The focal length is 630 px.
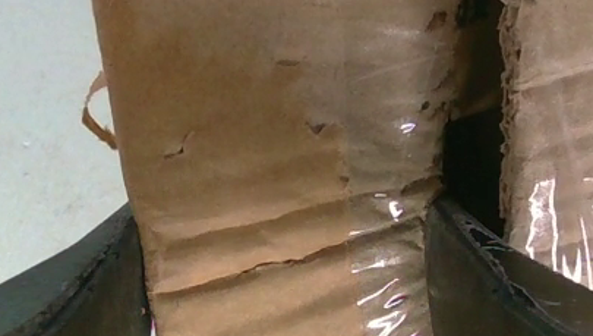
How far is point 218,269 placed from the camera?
12.6 centimetres

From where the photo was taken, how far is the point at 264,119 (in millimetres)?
114

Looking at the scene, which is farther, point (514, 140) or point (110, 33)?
point (514, 140)

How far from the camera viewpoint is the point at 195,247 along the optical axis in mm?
123

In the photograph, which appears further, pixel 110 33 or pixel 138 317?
pixel 138 317

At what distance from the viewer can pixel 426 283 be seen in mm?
147

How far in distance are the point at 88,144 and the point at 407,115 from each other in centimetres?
23.7

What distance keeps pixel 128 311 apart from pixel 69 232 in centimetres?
24.0

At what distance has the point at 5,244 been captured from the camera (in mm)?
330

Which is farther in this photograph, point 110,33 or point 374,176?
point 374,176

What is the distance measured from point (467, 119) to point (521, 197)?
0.066ft

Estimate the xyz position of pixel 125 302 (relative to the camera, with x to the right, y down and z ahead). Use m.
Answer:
(-0.030, 0.024, 0.114)

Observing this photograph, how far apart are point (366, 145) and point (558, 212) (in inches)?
1.76

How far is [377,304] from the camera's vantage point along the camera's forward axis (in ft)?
0.462

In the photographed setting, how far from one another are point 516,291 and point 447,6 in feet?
0.166

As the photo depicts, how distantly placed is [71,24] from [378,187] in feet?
0.711

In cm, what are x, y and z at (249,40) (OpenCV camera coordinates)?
(-0.8, -2.2, 10.6)

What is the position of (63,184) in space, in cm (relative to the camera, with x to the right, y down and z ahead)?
(-12.0, 0.8, 32.6)

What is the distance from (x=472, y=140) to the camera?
0.412 feet

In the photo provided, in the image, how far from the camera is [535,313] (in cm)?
8.3

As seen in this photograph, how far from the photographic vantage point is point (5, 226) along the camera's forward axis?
1.068 feet
